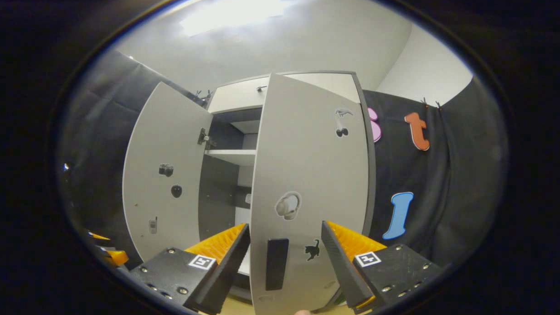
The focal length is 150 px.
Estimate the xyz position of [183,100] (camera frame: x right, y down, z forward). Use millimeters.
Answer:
(-265, -182, 313)

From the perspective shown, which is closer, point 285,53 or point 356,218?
point 356,218

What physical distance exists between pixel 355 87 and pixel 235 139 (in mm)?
550

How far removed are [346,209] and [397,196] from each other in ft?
1.877

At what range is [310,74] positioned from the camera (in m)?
0.414

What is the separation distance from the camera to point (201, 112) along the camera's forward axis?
402mm

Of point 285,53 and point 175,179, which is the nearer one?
point 175,179

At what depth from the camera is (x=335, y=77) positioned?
0.389m

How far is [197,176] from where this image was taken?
402 mm

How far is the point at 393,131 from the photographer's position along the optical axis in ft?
2.005

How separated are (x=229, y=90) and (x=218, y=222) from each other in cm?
58.8

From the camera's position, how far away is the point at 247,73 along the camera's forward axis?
59.09 inches

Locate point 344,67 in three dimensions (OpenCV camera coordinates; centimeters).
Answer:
(76.5, -124.9, 134.6)

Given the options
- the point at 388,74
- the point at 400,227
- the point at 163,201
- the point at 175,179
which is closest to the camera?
the point at 163,201

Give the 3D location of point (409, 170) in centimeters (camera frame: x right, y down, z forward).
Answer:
(69.2, 6.8, 55.4)

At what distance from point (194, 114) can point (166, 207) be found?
0.305 m

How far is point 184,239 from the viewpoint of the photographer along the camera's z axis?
301mm

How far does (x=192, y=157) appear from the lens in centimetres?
38.1

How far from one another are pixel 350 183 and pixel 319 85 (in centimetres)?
33.3

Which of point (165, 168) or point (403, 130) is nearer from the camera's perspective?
point (165, 168)

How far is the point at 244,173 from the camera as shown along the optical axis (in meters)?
0.713

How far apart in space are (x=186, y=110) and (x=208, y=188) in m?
0.308

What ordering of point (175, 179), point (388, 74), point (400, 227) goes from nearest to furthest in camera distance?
1. point (175, 179)
2. point (400, 227)
3. point (388, 74)
